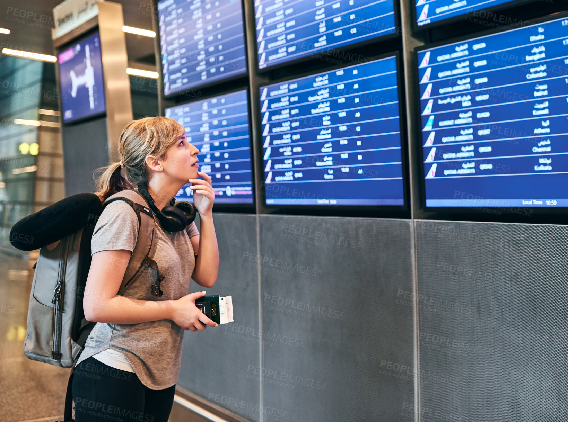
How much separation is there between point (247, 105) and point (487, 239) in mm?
1588

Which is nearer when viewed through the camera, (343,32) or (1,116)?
(343,32)

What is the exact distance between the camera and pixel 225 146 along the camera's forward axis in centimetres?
287

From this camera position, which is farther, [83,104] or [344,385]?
[83,104]

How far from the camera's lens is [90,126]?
4.03 metres

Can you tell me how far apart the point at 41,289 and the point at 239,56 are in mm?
1822

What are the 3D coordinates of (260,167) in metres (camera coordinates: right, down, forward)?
(-0.14, -0.26, 2.66)

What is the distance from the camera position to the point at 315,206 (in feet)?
7.69

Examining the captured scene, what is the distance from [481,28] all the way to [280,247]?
56.9 inches

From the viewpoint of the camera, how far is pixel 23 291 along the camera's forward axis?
5.77 metres

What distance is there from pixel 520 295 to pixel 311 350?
1130 millimetres

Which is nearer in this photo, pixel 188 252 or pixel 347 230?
pixel 188 252

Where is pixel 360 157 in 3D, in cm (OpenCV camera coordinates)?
(36, -25, 213)

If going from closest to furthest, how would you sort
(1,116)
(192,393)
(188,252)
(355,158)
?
(188,252) → (355,158) → (192,393) → (1,116)

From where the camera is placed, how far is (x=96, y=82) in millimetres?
3824

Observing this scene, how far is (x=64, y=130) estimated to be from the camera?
4.43 meters

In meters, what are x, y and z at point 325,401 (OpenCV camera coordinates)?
(0.22, 0.98, 2.31)

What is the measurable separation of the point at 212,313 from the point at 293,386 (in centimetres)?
118

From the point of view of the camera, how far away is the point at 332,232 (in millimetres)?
2254

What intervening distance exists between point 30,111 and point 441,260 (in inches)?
226

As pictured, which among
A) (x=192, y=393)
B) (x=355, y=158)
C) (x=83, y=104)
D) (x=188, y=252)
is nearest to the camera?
(x=188, y=252)

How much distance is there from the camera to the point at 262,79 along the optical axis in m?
2.68

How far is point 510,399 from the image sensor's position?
5.42 feet
